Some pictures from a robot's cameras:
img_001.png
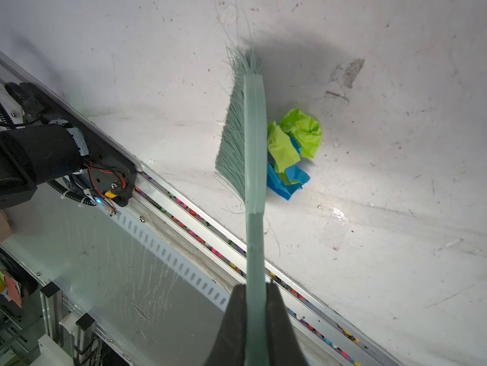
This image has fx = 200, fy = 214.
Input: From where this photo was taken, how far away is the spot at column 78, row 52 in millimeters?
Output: 237 millimetres
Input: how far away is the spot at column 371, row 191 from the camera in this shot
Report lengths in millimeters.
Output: 164 millimetres
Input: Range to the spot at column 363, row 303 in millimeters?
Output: 207 millimetres
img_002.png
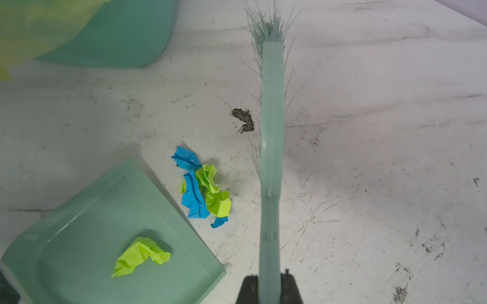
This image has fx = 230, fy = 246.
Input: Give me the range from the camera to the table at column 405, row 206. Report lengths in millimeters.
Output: 258 millimetres
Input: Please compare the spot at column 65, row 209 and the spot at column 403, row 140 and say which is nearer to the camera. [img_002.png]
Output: The spot at column 65, row 209
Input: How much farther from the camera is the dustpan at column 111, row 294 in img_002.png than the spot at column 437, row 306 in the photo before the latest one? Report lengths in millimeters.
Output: 51 millimetres
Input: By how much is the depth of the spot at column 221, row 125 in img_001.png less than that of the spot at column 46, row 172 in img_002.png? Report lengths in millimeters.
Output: 58 millimetres
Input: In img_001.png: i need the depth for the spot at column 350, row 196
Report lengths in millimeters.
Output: 172 millimetres
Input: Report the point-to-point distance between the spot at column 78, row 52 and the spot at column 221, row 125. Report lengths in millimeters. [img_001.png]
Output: 189 millimetres
